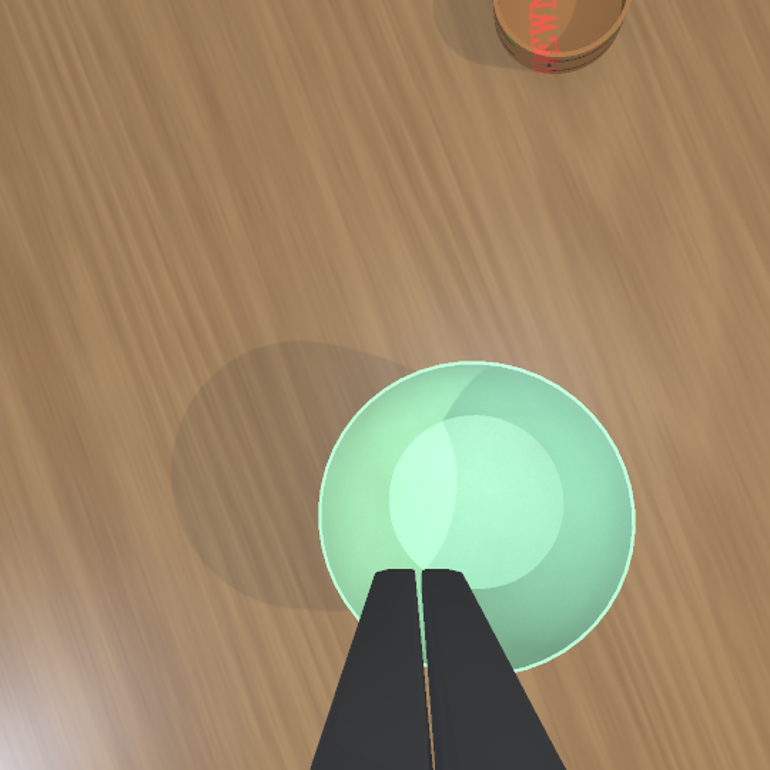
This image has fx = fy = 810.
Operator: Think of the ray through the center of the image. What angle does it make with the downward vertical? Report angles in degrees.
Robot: Approx. 8°.
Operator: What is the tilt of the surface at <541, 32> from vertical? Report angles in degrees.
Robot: Approx. 90°.
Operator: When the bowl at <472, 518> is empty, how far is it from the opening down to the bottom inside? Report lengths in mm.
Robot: Approx. 45 mm.
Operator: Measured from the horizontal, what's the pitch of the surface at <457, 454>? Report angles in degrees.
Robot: Approx. 0°.
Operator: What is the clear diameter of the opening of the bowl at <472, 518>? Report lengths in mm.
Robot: Approx. 107 mm.
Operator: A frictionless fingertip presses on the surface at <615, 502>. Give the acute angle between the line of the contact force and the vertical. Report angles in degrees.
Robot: Approx. 73°.
